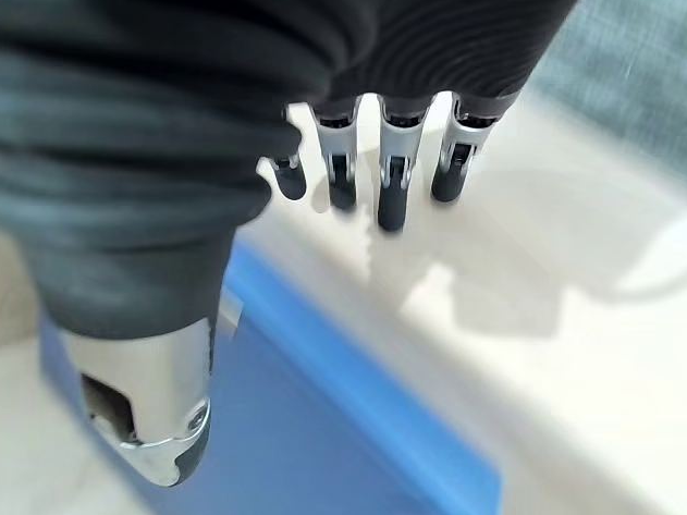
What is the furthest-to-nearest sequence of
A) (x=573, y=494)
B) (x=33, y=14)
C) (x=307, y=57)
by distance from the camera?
1. (x=573, y=494)
2. (x=307, y=57)
3. (x=33, y=14)

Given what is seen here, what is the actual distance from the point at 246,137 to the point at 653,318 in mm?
185

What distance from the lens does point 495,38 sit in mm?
82

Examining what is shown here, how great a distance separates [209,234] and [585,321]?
168 millimetres

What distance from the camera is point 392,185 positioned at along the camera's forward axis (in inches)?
5.90

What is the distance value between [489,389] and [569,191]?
0.345 feet

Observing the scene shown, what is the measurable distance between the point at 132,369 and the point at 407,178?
0.125 meters

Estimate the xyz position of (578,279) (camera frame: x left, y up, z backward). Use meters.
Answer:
(-0.108, -0.010, -0.166)

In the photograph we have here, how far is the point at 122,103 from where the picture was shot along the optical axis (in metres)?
0.041

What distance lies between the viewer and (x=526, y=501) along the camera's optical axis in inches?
5.99

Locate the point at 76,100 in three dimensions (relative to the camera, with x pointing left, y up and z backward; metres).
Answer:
(0.032, 0.019, -0.040)

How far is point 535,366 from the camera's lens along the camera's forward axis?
159mm

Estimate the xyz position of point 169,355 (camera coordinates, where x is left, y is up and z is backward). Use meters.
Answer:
(0.031, -0.018, -0.060)

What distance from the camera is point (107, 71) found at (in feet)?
0.136

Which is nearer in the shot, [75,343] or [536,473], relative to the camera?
[75,343]

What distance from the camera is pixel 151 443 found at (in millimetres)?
71

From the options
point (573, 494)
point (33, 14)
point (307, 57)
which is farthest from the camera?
point (573, 494)

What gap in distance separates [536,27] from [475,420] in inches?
5.94

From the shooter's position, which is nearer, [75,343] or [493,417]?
[75,343]

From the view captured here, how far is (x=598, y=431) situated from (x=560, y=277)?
0.070 metres

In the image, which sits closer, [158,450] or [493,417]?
[158,450]

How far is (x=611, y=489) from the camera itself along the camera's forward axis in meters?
0.150

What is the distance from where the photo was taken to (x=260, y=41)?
0.051 m
